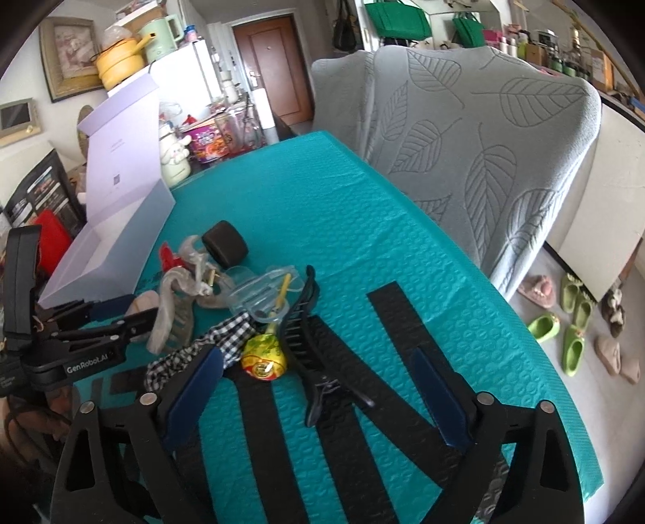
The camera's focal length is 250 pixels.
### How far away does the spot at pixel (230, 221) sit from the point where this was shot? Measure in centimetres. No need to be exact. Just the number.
28

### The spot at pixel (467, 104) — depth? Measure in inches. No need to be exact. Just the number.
10

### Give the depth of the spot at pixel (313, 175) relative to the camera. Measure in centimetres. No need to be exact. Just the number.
30

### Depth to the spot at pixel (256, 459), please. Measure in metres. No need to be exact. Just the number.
0.11

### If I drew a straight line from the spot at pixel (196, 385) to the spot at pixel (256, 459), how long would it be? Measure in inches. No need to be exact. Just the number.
3

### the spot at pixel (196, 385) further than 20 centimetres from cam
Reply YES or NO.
NO

